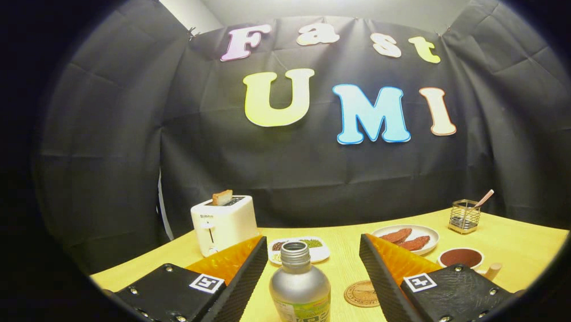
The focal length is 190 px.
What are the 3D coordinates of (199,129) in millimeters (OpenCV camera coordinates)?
(-380, -157, 754)

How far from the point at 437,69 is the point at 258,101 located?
98.9cm

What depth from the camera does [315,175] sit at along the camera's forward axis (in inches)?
26.42

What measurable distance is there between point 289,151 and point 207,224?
0.423 meters

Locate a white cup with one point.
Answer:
[461,259]

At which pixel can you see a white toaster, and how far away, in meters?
[223, 224], 0.377 meters

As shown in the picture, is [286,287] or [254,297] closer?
[286,287]

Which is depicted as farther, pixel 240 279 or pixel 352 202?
pixel 352 202

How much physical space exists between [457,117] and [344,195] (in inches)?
29.46

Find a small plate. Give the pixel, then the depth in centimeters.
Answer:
[318,250], 37.6 centimeters

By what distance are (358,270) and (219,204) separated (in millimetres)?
359

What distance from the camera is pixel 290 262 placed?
0.148 meters

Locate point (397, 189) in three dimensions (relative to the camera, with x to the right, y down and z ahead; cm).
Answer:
(42.9, 12.6, 62.4)

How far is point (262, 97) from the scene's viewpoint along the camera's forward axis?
2.390 ft

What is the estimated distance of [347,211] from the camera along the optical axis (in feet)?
2.102

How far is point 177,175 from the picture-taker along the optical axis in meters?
0.754

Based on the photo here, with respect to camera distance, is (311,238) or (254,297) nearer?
(254,297)

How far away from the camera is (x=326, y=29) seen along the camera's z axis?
77.1cm

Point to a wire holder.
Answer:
[464, 215]

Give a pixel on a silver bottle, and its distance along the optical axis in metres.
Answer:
(299, 290), 0.134 metres

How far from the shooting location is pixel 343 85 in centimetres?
69.4

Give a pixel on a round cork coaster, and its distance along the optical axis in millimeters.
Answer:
[362, 294], 203 millimeters

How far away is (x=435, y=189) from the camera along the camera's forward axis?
1.967 feet
